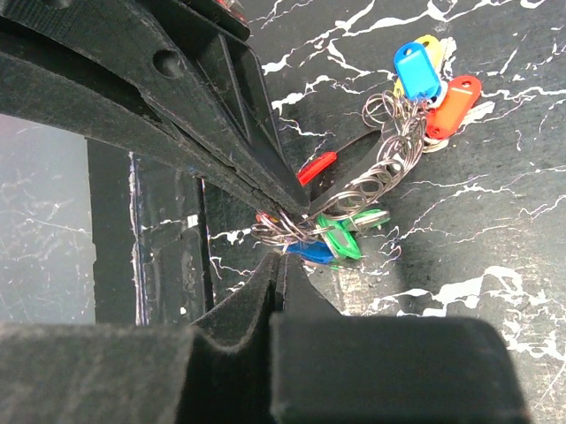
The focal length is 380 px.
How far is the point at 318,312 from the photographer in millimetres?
84

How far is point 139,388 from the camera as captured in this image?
3.1 centimetres

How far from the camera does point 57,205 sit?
39.5 centimetres

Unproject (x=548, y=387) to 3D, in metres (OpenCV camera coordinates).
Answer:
(0.150, 0.099, 0.207)

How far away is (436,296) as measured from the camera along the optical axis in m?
0.24

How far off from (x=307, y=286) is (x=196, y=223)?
23.5cm

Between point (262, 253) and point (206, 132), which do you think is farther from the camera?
point (262, 253)

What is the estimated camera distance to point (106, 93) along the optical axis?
0.12 m

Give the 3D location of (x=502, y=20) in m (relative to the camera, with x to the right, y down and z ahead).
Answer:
(0.143, -0.125, 0.242)

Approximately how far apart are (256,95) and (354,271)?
14.2 cm

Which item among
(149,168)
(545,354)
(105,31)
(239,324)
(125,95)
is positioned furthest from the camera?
(149,168)

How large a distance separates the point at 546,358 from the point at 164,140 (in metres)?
0.23

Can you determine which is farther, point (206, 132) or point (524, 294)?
point (524, 294)

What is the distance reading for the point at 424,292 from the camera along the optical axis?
0.24m

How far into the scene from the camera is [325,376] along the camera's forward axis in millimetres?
30

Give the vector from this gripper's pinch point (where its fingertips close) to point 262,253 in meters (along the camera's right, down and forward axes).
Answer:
(-0.014, 0.012, 0.143)

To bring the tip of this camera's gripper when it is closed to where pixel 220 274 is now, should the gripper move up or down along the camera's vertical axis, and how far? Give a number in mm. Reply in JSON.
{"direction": "down", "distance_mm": 30}

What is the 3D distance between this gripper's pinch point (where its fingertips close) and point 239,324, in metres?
0.07

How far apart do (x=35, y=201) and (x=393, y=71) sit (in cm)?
37.7

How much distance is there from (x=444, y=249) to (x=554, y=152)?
0.283ft

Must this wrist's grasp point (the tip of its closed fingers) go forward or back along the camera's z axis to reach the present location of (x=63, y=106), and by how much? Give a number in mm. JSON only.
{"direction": "back", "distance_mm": 29}

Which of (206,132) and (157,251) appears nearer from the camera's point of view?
(206,132)

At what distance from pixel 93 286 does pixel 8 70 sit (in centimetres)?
29.3

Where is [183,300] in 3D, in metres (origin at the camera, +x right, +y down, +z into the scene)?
(-0.082, 0.074, 0.320)

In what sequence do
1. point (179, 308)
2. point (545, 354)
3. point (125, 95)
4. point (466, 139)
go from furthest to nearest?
1. point (179, 308)
2. point (466, 139)
3. point (545, 354)
4. point (125, 95)

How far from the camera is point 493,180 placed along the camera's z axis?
0.764 ft

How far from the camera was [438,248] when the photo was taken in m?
0.24
